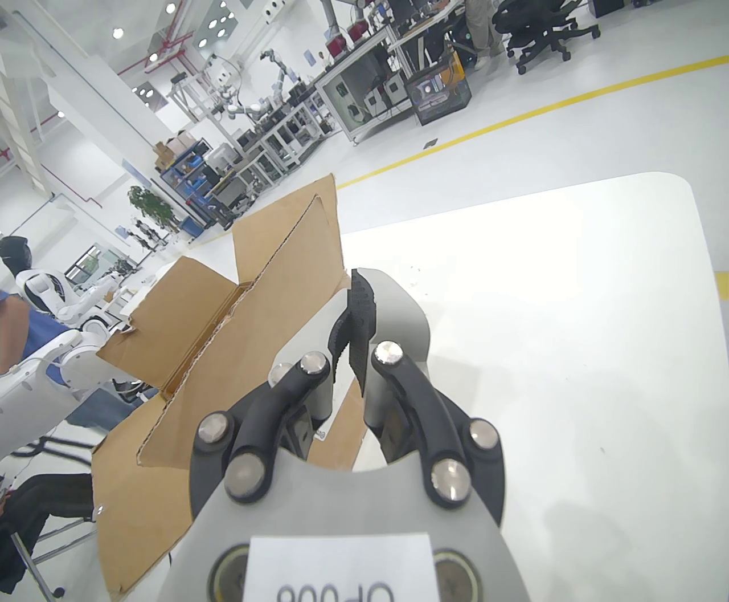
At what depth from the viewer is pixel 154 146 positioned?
14.034 ft

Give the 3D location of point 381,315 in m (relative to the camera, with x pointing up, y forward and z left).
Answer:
(-0.009, 0.099, -0.009)

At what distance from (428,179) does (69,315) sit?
237.2 cm

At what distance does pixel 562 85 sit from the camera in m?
1.71

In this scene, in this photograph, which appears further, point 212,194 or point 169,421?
point 212,194

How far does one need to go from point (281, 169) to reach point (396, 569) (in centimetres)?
504.6

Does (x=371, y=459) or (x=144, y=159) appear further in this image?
(x=144, y=159)

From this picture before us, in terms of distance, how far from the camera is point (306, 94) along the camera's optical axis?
3.85 meters

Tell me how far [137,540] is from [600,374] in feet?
1.48

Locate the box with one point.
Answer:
(226, 342)

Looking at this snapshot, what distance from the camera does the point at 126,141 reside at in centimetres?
404.8

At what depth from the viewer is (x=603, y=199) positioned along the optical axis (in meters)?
0.36

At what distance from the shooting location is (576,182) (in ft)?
3.85

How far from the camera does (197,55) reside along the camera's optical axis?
5.34 metres

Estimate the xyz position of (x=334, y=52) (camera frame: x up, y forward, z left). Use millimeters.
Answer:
(2653, 2942, 226)

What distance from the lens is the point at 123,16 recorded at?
149.69 inches

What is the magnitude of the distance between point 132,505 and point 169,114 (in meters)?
6.94

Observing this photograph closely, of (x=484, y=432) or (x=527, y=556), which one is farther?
(x=527, y=556)
